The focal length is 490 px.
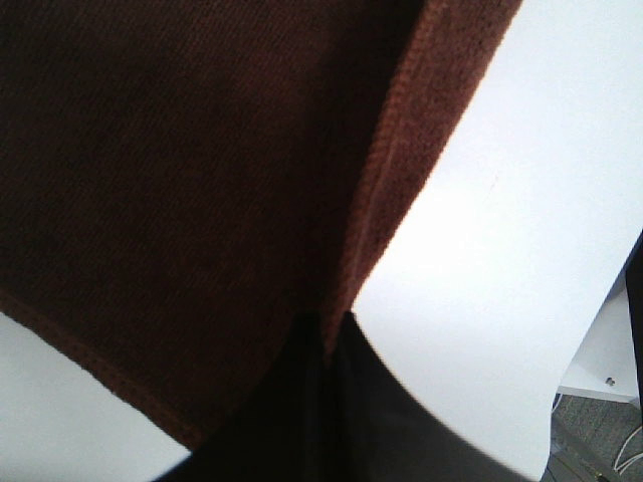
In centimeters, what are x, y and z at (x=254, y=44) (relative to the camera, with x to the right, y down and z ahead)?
(-1.6, -4.4, 12.5)

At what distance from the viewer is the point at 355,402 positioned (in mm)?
79

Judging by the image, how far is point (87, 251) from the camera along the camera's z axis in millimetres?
125

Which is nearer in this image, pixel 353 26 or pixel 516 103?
pixel 353 26

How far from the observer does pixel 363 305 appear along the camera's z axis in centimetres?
17.6

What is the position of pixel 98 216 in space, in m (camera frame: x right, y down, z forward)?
(-0.055, -0.001, 0.125)

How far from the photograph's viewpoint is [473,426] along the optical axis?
220mm

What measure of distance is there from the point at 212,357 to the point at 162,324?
15 millimetres

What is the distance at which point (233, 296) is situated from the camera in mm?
129

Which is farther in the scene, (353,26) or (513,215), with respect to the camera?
(513,215)

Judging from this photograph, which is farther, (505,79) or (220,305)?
(505,79)

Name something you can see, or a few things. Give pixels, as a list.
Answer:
- hem (386, 191)

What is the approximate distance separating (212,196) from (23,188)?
0.044 metres

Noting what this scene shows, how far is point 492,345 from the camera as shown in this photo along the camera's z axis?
8.11 inches

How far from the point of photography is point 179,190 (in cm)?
12.7

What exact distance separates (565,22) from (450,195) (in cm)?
6.7

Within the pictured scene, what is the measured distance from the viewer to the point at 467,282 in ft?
0.622

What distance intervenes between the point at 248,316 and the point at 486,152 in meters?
0.100
